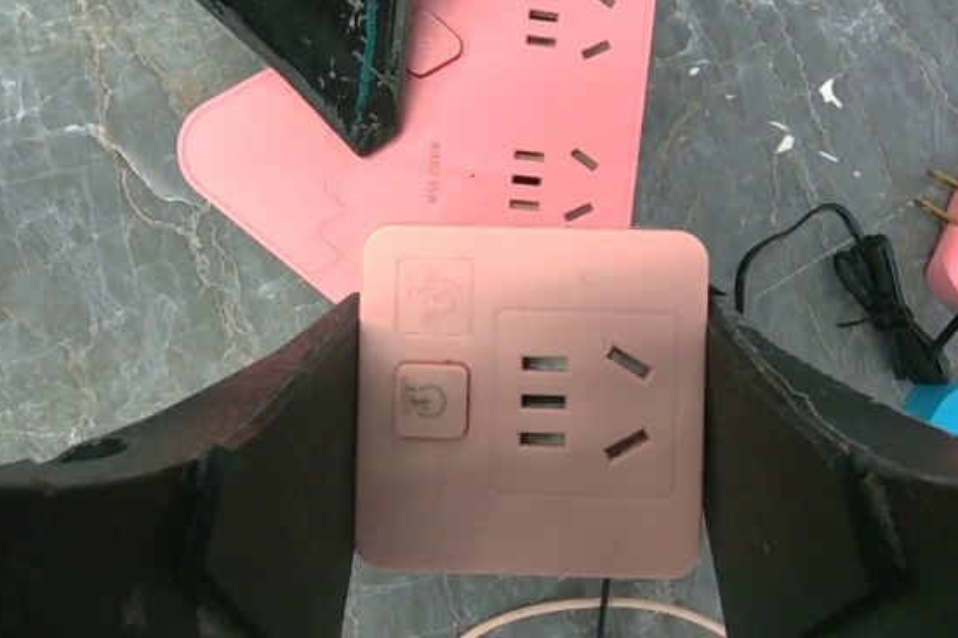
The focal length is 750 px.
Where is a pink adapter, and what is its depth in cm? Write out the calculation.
Location: (531, 325)
Opposite edges: (359, 396), (703, 405)
Size in the image = √((703 - 359)² + (405 - 396)²) = 344 px
Real size ≈ 5.7 cm
Distance from the camera = focal length · real size / size in the image = 750 · 5.7 / 344 = 12.4 cm
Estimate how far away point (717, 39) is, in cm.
25.9
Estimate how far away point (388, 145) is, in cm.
18.7
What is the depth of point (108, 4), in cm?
22.2
